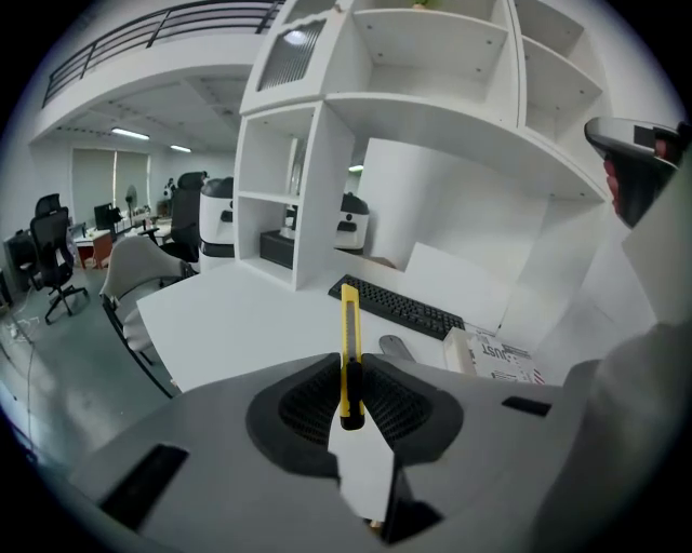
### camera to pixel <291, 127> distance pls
408 millimetres.

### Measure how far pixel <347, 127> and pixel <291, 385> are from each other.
586 millimetres.

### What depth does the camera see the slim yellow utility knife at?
110 millimetres.

